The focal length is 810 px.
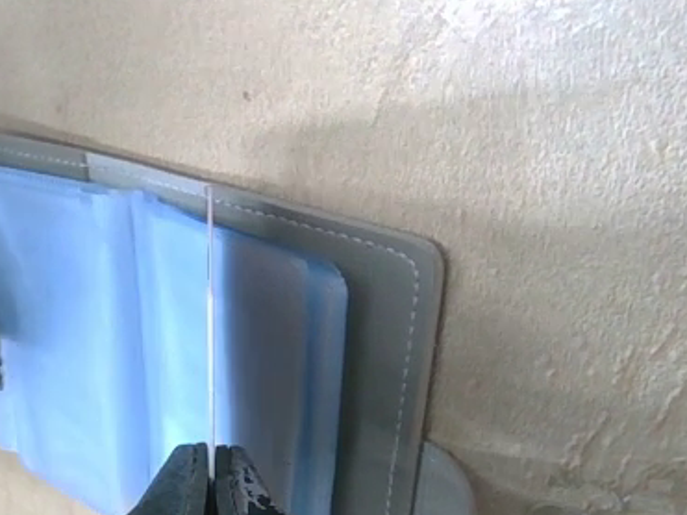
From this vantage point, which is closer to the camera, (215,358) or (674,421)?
(674,421)

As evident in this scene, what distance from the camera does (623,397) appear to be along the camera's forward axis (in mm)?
136

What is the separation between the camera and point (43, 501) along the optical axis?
280mm

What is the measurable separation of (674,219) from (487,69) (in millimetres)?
37

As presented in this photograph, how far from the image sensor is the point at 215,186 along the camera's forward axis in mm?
177

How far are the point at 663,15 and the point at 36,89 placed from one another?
0.518ft

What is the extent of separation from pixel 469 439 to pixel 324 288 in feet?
0.13

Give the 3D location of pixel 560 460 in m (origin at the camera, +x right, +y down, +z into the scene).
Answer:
(0.037, 0.036, 0.146)

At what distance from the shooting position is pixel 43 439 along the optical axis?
8.73 inches

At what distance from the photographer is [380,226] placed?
156 millimetres

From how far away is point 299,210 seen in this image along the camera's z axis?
0.17 m

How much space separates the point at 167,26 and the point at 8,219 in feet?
0.23

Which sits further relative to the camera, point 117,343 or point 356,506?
point 117,343

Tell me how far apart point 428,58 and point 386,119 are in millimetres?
13

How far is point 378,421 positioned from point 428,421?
0.01 metres

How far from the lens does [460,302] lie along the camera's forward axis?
0.492 ft

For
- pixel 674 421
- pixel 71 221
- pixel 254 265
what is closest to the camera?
pixel 674 421

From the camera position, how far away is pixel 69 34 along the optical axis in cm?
19.8

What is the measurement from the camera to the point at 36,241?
20.3cm

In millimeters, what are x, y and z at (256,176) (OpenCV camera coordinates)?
(-19, -17, 172)

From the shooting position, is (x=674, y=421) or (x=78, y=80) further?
(x=78, y=80)

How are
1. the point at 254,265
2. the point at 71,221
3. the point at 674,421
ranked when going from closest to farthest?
the point at 674,421 < the point at 254,265 < the point at 71,221

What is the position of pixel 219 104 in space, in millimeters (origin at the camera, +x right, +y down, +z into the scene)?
(-27, -32, 173)
